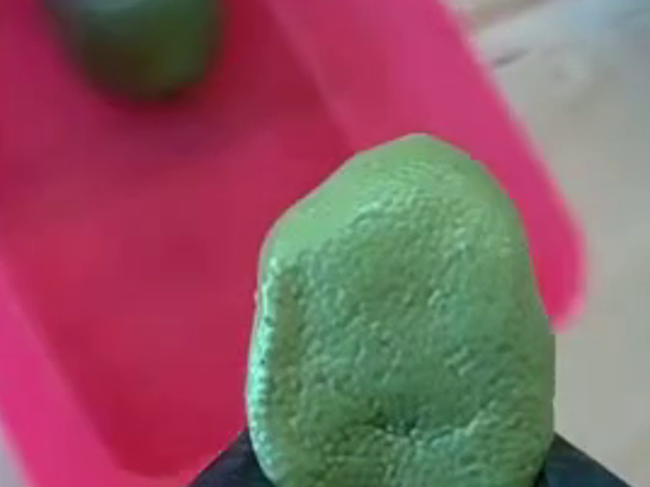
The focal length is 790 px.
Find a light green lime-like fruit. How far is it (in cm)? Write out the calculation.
Position in the image: (398, 388)
Edge pixels: (251, 429), (551, 347)
Span in the image = sqrt((551 - 251)^2 + (429 - 347)^2) = 311 px
Physical span ≈ 3.4 cm
Distance = focal length * physical span / span in the image = 790 * 3.4 / 311 = 8.6 cm
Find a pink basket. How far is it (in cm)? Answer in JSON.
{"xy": [81, 204], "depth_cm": 22.0}
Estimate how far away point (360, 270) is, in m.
0.09
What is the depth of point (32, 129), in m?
0.22
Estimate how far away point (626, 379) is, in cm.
24.6
